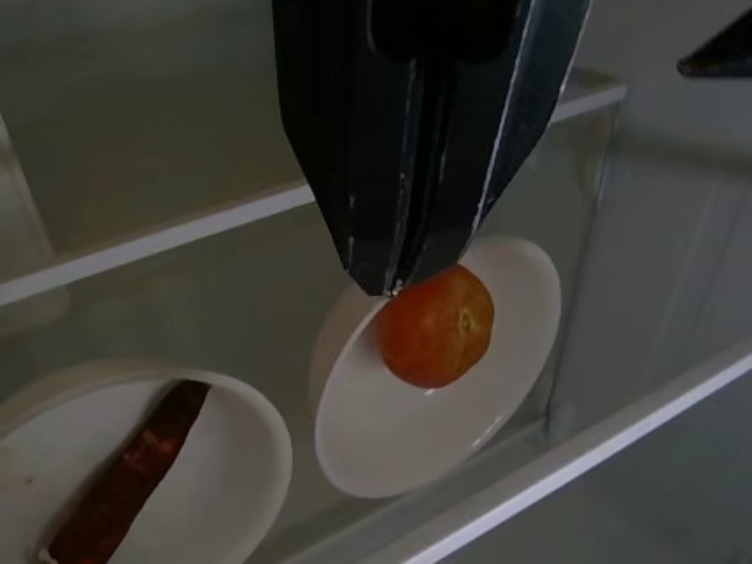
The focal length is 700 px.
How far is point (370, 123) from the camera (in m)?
0.070
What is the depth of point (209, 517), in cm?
34.4
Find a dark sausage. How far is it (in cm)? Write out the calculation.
Position in the image: (120, 482)
Endpoints: (104, 473), (143, 503)
Apparent span = sqrt((143 - 104)**2 + (503 - 473)**2) = 49 px
Actual span ~ 2.2 cm
Depth = focal length * actual span / apparent span = 700 * 2.2 / 49 = 31.4 cm
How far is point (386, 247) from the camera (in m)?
0.087
